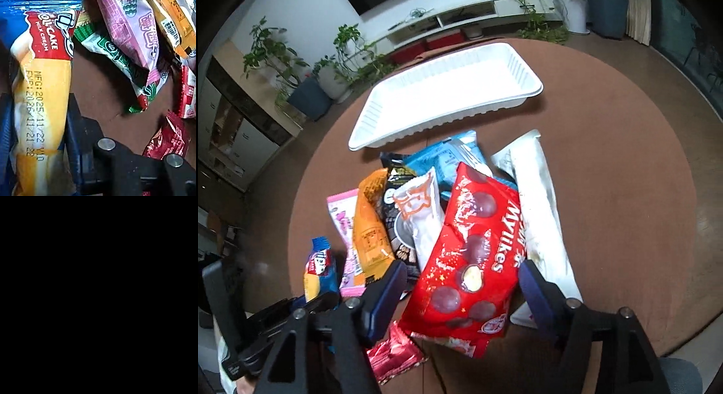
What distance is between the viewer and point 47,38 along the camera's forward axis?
103 millimetres

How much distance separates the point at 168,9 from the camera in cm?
15.5

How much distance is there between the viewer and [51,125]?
9.8cm

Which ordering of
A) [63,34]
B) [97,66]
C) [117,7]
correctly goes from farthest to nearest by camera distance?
[97,66]
[117,7]
[63,34]

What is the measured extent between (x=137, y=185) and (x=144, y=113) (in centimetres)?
13.4

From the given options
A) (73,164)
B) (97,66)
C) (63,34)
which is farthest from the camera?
(97,66)

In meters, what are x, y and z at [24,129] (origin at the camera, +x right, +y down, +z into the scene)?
(-0.031, 0.015, 0.095)

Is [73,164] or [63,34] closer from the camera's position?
[73,164]

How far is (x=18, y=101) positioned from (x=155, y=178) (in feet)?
0.216

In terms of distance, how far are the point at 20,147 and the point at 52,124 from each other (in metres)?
0.018

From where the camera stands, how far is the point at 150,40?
0.470ft

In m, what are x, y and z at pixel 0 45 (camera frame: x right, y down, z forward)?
(-0.062, -0.033, 0.134)

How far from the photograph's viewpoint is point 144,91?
163mm

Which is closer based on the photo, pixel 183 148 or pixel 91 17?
pixel 91 17

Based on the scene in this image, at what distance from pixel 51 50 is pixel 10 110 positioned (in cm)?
3.3

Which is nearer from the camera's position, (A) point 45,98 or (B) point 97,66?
(A) point 45,98

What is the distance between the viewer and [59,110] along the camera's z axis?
0.327ft

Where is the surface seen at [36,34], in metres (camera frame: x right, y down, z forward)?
(-0.029, -0.030, 0.102)

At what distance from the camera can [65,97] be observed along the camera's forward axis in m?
0.102

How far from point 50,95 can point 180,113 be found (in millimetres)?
150

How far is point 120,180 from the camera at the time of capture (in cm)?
6.9

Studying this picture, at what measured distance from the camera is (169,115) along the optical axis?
198 millimetres

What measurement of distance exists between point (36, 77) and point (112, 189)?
0.191 feet
